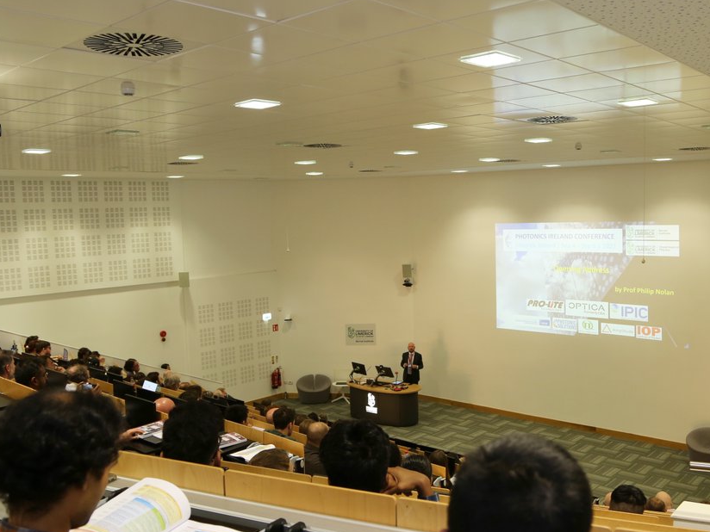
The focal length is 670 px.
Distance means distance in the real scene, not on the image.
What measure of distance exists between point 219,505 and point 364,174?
11444 millimetres

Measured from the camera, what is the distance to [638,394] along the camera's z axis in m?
11.0

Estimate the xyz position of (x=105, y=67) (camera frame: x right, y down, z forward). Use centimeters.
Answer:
(-144, -115, 403)

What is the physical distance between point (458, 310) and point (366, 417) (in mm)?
2817

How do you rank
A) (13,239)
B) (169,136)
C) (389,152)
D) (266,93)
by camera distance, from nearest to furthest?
(266,93) → (169,136) → (389,152) → (13,239)

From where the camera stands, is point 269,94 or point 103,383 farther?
point 103,383

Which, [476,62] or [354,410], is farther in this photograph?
[354,410]

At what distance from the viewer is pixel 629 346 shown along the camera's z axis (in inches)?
438

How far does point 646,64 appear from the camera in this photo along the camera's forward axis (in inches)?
156

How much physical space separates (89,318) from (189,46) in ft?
32.1

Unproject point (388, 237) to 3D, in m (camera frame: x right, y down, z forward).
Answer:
(0.72, -0.61, 14.17)

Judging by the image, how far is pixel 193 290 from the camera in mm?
13819

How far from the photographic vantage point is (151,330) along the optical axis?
13.1 metres

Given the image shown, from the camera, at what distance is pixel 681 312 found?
10.4 metres

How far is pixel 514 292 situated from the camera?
12501 mm

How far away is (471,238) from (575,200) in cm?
227

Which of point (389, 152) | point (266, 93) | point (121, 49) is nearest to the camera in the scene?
point (121, 49)

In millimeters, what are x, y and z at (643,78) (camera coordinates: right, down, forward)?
(1924, -1249, 4376)

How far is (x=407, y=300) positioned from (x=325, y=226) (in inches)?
98.1

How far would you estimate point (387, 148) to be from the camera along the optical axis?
851 cm

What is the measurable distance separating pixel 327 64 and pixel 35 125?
11.0ft

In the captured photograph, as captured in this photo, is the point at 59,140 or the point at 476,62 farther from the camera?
the point at 59,140

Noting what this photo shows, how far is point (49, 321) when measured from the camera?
1182 centimetres
